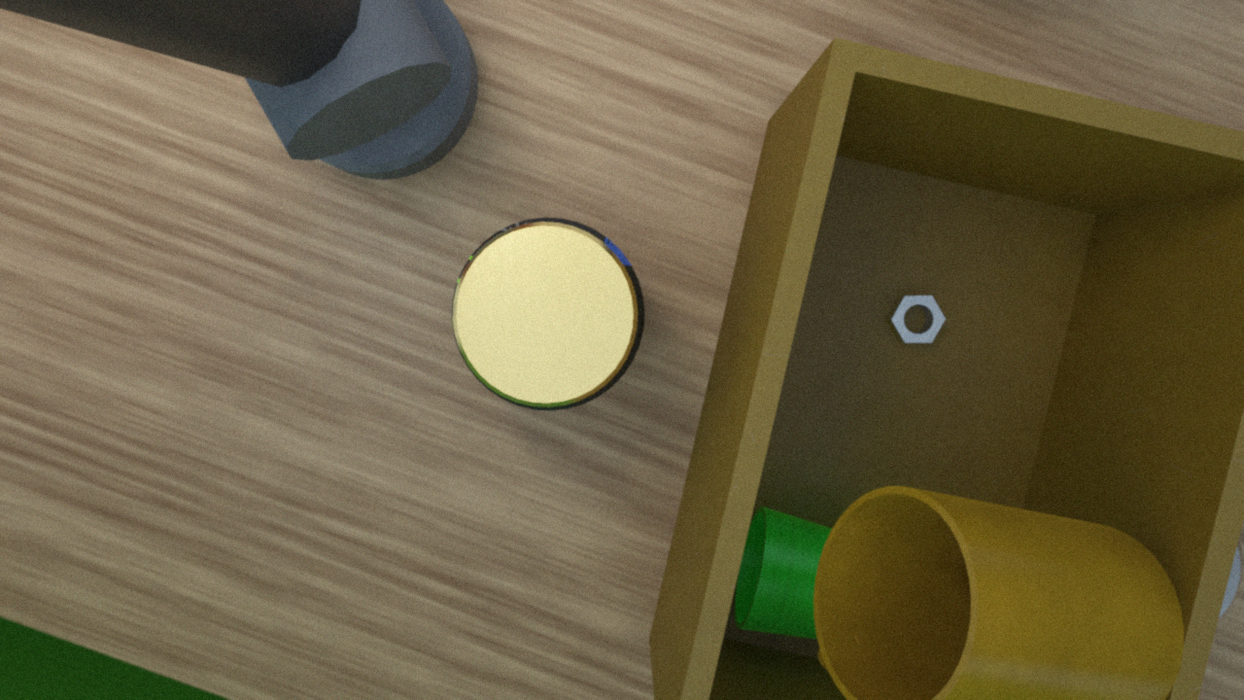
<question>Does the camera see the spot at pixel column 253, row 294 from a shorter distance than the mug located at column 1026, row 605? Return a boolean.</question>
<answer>false</answer>
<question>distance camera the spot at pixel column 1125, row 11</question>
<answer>It's about 54.5 centimeters away.</answer>
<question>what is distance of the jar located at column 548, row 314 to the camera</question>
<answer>The jar located at column 548, row 314 sits about 42.8 centimeters away.</answer>
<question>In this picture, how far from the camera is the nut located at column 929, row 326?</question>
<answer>Somewhere near 53.9 centimeters.</answer>
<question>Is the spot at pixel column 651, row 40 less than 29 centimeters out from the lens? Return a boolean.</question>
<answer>false</answer>
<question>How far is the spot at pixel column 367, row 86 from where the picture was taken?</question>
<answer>Approximately 39.9 centimeters.</answer>
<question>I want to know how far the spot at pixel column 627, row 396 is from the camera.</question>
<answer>Approximately 55.4 centimeters.</answer>
